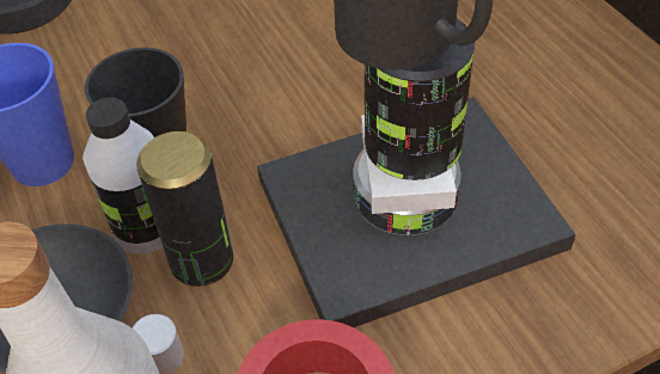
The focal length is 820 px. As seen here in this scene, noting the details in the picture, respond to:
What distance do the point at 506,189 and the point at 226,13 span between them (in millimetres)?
372

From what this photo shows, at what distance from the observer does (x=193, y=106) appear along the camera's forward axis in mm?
785

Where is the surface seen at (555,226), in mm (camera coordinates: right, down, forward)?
(177, 31, 655)

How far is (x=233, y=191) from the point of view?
71.7 cm

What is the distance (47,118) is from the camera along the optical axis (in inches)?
26.52

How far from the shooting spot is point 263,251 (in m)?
0.676

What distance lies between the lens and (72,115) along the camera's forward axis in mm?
785

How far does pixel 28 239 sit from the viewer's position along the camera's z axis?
0.318m

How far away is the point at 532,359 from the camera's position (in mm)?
608

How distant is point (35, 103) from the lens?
650 mm

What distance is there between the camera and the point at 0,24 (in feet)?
2.791

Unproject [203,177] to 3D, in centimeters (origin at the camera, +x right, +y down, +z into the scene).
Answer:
(-8.8, -0.7, 56.4)

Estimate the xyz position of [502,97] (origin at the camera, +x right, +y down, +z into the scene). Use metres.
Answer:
(0.162, -0.085, 0.777)
